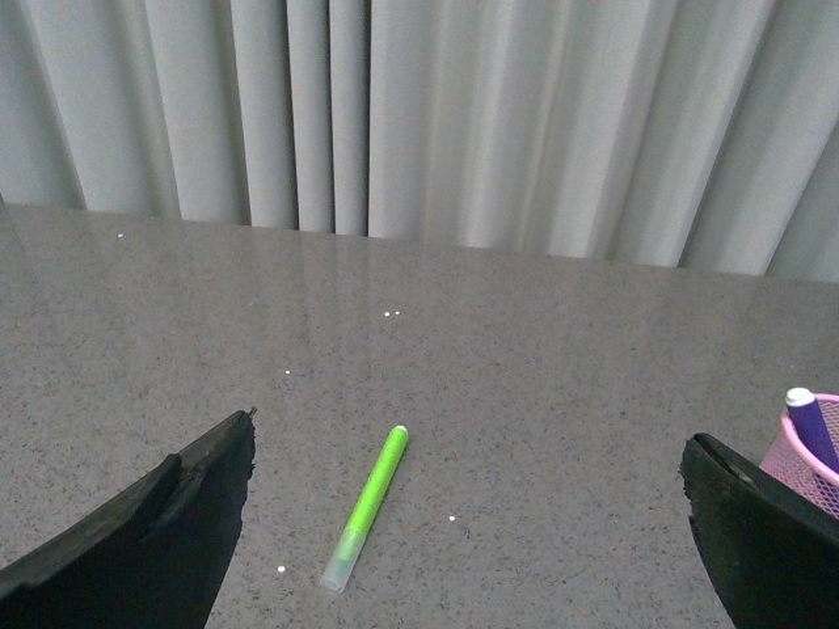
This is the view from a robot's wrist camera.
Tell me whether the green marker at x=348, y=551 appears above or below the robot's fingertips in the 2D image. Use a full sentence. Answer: In the 2D image, the green marker at x=348, y=551 is below the robot's fingertips.
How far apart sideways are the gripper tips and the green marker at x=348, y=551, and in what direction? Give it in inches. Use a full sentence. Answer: Relative to the jaws, the side-to-side position of the green marker is 2.1 inches left.
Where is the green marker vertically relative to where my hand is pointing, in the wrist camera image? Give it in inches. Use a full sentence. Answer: In tool coordinates, the vertical delta from the gripper's pointing axis to the green marker is 8.5 inches down.
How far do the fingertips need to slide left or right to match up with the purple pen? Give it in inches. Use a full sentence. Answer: Compared with the fingertips, the purple pen sits off to the side by 8.8 inches right.
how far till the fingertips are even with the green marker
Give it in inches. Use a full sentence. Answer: Measured along the approach axis, the fingertips are short of the green marker by 5.2 inches.
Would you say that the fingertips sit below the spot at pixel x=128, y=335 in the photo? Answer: Yes.
